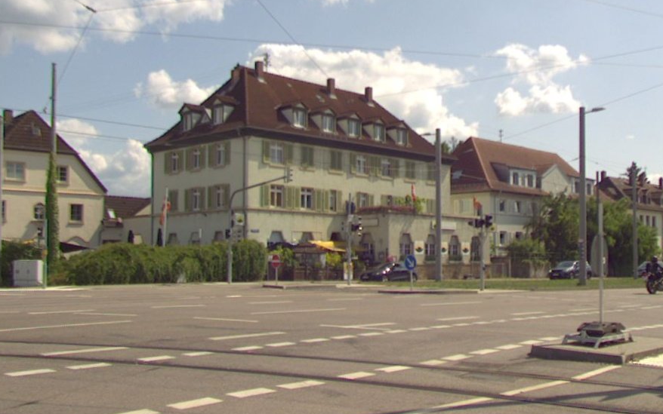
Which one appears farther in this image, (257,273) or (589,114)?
(257,273)

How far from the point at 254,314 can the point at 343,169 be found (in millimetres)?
40985

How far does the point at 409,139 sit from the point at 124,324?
178 feet

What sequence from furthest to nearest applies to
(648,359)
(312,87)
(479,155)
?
(479,155) → (312,87) → (648,359)

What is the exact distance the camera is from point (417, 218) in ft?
188

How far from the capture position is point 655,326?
1617cm

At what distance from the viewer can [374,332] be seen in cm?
1373

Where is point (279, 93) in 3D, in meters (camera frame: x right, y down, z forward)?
(-4.00, -8.73, 60.76)

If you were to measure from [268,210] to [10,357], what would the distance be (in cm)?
4298

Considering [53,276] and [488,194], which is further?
[488,194]

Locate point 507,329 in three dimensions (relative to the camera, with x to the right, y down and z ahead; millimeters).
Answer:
(3515, 2366, 14722)

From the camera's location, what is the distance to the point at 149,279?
42966mm

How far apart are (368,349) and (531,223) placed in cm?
6458

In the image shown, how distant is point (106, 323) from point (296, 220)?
131 feet

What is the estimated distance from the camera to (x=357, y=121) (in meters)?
61.0

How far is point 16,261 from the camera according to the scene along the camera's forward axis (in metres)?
43.9

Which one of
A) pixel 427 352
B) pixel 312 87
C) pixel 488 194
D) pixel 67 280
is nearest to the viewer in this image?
pixel 427 352

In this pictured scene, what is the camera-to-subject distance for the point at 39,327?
47.2ft

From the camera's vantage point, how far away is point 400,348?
450 inches

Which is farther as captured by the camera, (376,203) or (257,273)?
(376,203)

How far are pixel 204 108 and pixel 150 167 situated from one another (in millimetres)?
6421

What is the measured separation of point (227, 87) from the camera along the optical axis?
60583mm

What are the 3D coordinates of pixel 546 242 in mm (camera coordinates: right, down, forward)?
(20840, 3317, 71409)
